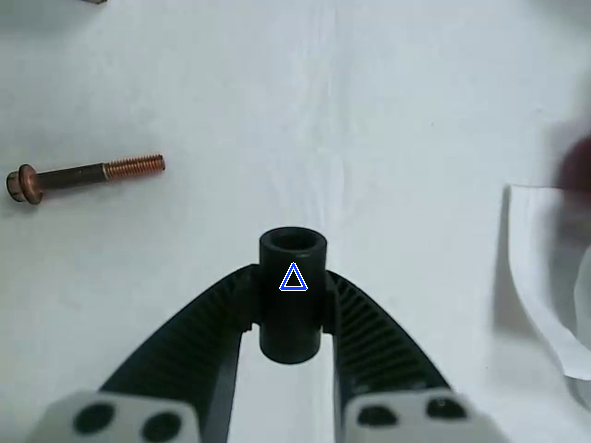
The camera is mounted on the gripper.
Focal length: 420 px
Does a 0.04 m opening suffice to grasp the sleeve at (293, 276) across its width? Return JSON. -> {"value": true}
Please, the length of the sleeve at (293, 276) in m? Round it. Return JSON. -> {"value_m": 0.04}
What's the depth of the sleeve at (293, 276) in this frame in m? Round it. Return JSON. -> {"value_m": 0.12}
